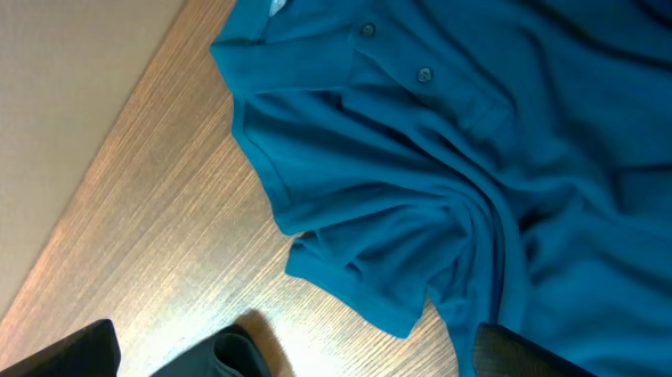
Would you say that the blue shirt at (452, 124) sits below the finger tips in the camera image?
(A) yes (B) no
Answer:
(B)
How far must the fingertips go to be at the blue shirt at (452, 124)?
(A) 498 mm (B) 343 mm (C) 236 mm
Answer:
(C)
